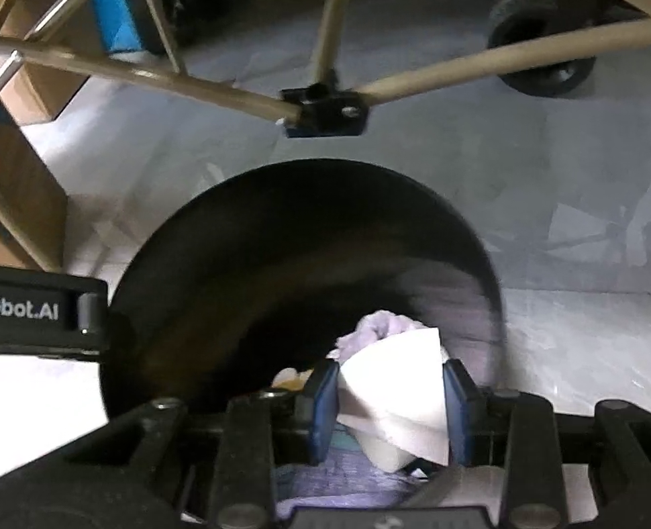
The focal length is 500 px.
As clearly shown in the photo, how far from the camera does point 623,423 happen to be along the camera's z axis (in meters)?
0.073

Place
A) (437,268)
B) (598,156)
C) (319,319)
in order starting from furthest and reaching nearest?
(598,156) → (319,319) → (437,268)

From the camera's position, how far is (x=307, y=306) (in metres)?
0.412

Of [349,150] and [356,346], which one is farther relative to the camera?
[349,150]

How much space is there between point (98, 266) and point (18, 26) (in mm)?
533

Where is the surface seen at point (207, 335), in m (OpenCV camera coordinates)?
(-0.089, 0.052, 0.363)

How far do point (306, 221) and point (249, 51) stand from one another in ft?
2.251

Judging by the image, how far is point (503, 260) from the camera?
1.805ft

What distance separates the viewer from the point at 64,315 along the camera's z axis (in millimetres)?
116

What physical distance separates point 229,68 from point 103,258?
434 millimetres

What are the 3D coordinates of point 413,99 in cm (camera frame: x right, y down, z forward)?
(13.2, -25.5, 73.3)

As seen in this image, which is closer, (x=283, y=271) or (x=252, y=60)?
(x=283, y=271)

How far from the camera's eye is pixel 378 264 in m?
0.366

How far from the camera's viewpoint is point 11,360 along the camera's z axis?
60.3 centimetres

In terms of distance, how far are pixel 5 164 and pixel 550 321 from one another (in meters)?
0.718

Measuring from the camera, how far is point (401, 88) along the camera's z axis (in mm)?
254

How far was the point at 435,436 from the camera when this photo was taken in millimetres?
122

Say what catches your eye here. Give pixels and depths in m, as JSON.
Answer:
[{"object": "crumpled white tissue", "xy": [393, 394], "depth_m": 0.130}, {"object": "black bin", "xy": [229, 253], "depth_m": 0.343}]
